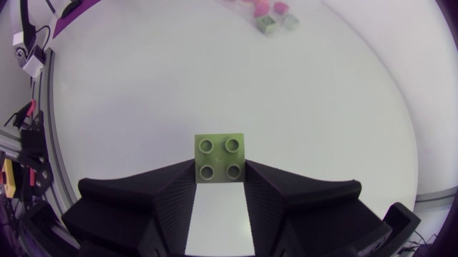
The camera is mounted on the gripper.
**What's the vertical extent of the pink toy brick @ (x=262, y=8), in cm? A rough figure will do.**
7

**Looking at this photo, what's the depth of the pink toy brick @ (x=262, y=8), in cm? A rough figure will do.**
24

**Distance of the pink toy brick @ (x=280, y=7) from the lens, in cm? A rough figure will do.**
23

